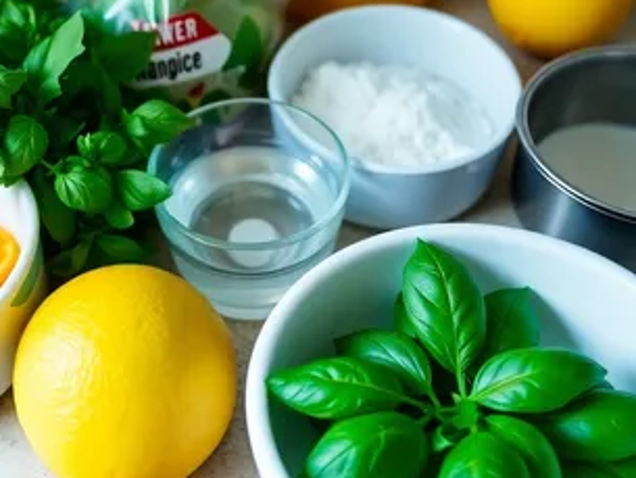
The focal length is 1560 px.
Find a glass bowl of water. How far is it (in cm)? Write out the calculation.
Location: (251, 201)
Edge pixels: (226, 316), (274, 103)
Apparent size = sqrt((274 - 226)^2 + (316 - 103)^2) = 218 px
True size: about 9.8 cm
Depth = focal length * true size / apparent size = 1560 * 9.8 / 218 = 70.1 cm
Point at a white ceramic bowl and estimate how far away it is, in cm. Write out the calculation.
Location: (432, 57)
Edge pixels: (349, 9), (474, 203)
Apparent size = sqrt((474 - 349)^2 + (203 - 9)^2) = 231 px
True size: about 10.7 cm
Depth = focal length * true size / apparent size = 1560 * 10.7 / 231 = 72.3 cm
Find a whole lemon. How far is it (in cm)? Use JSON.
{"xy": [126, 380], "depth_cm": 58.2}
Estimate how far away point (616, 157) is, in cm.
70.4
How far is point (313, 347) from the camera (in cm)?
61.3
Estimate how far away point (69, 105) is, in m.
0.645
